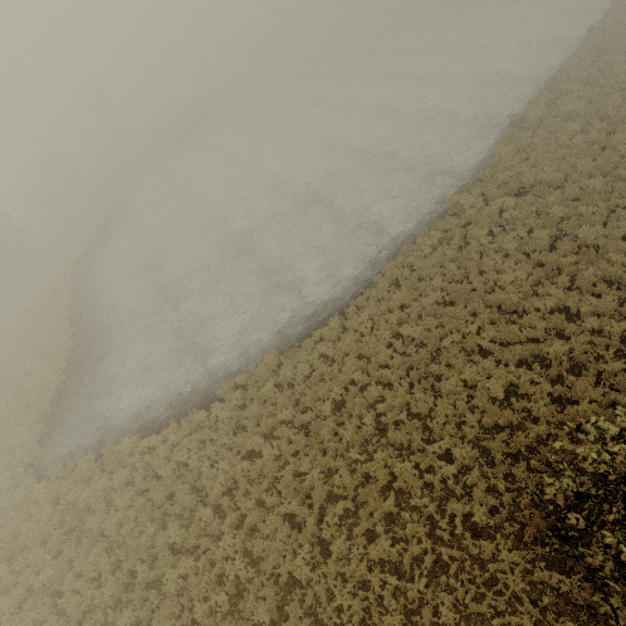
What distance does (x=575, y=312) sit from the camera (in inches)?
490

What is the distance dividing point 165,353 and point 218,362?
3.53 m

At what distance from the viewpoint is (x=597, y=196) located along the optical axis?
14729 millimetres

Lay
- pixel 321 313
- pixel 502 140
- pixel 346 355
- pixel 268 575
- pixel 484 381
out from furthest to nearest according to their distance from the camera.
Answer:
pixel 502 140 → pixel 321 313 → pixel 346 355 → pixel 484 381 → pixel 268 575

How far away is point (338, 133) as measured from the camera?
30353mm

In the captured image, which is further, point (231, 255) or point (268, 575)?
point (231, 255)

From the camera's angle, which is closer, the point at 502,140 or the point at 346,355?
the point at 346,355

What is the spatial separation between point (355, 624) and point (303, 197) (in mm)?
21131

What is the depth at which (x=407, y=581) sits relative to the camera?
9.76 metres

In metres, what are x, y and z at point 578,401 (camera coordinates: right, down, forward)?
(6.92, 2.25, 10.87)

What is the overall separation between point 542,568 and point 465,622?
77.0 inches

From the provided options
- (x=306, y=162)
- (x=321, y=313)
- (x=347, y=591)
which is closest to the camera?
(x=347, y=591)

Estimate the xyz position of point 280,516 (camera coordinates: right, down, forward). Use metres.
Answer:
(-0.92, 5.65, 11.83)

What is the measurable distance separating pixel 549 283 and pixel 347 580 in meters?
10.7

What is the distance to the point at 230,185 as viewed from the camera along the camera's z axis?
31.1m

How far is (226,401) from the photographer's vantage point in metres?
15.0

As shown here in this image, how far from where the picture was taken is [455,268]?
15.0 meters

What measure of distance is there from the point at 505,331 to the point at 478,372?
1.51 meters

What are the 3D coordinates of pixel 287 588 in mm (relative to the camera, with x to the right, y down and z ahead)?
(-655, 6783, 10577)

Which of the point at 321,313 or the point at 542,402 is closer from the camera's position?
the point at 542,402

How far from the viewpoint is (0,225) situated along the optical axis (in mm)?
32178
